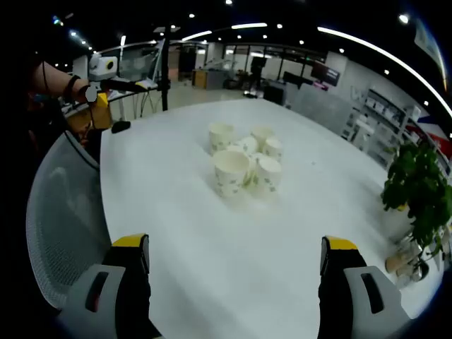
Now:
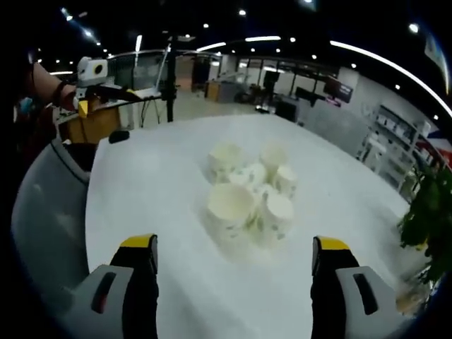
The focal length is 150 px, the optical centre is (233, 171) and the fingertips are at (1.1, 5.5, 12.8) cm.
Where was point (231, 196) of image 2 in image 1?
[231, 158]
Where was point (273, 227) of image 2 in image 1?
[266, 180]
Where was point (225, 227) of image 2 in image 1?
[229, 181]
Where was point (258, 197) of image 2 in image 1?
[252, 160]
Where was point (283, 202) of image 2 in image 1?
[272, 162]
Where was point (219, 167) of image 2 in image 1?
[219, 141]
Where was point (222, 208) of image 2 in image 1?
[226, 166]
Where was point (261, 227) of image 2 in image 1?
[256, 182]
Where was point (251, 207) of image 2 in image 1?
[247, 167]
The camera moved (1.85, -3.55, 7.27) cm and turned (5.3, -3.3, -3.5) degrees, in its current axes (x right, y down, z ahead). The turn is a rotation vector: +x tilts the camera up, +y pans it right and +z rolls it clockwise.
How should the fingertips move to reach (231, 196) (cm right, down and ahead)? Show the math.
In image 1: (231, 158)
Lens distortion: small
Without the rotation = (231, 158) rotated by (-5.3, 3.3, 3.5) degrees = (240, 172)
Shift in y = 172 − 196 = -24 px
Pixels from centre = 172 − 171 = 1 px
Depth = (focal length × move down − pixels from centre × move ahead) ÷ shift = (150 × (-3.55) − 1 × 7.27) ÷ (-24) = (-532.5 − 7.27) ÷ (-24) = -539.77 ÷ (-24) = 22.5 cm
Right of the camera = (x − centre x) × depth ÷ focal length = (231 − 233) × 22.5 ÷ 150 = -0.3 cm
Down from the camera = (y − centre y) × depth ÷ focal length = (196 − 171) × 22.5 ÷ 150 = 3.8 cm
From the fingertips = (right, down, depth) − fingertips = (-0.3, 3.8, 22.5) − (1.1, 5.5, 12.8) = (-1.4, -1.7, 9.7) cm
Would the fingertips close on that exact spot? no
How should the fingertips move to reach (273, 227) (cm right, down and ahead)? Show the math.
In image 1: (266, 180)
Lens distortion: too large to triangulate
Estimated depth ≈ 20.9 cm
Right of the camera ≈ 6.1 cm
Down from the camera ≈ 8.3 cm
From the fingertips = (right, down, depth) − fingertips = (6.1, 8.3, 20.9) − (1.1, 5.5, 12.8) = (5.0, 2.8, 8.1) cm
Would the fingertips close on that exact spot? no
